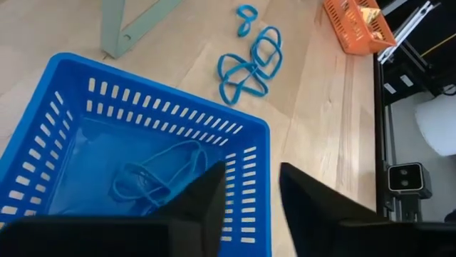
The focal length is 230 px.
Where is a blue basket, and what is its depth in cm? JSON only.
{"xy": [93, 149], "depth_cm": 17.6}
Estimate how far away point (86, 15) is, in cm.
21.1
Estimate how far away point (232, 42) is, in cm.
30.3
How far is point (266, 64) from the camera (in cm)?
31.6
